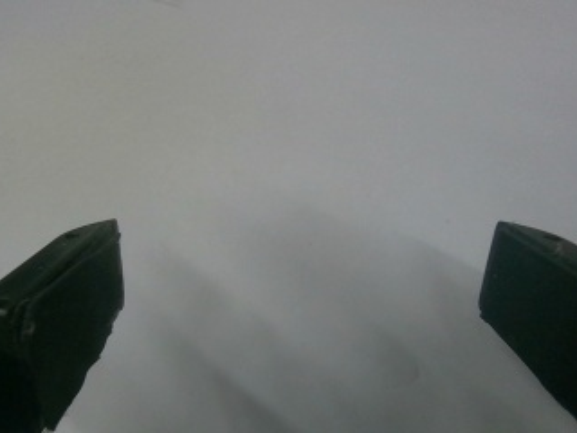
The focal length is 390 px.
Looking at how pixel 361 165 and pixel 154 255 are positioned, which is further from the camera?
pixel 361 165

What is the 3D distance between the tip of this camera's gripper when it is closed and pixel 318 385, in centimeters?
4.6

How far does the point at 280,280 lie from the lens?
0.141 m

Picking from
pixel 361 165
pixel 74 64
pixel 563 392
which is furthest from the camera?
pixel 74 64

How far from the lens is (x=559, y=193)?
0.157 metres

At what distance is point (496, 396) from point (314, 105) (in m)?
0.143

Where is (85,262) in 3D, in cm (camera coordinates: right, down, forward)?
(-3.7, 0.8, 6.8)

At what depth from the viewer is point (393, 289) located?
5.37 inches

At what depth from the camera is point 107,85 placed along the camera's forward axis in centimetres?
22.3

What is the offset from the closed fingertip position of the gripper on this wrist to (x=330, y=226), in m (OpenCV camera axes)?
(0.015, -0.003, 0.041)

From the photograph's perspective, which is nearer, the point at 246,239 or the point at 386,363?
the point at 386,363

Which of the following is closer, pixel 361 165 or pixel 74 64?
pixel 361 165

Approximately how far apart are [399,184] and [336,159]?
2.9cm

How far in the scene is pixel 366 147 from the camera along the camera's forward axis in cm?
17.9

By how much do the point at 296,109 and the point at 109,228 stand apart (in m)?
0.138

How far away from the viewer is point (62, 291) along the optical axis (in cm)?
6.2

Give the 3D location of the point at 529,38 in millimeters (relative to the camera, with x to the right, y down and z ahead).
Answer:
(130, -96, 220)

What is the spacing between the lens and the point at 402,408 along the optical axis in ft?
0.374

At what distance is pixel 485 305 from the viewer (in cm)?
9.0

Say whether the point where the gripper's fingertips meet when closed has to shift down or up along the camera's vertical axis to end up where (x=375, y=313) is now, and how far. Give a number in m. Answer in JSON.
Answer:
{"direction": "down", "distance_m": 0.025}

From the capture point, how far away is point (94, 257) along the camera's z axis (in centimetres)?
7.1

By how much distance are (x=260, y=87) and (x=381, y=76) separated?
0.209ft

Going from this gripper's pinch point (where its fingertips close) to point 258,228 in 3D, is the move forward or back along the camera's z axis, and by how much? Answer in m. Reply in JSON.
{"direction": "forward", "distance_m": 0.043}

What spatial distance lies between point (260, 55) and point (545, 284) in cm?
19.9

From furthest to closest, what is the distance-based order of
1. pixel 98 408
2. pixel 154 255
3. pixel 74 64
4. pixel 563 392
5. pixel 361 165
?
1. pixel 74 64
2. pixel 361 165
3. pixel 154 255
4. pixel 98 408
5. pixel 563 392

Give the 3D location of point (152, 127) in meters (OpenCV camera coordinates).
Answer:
(-0.070, -0.046, 0.197)

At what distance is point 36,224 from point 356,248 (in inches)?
5.33
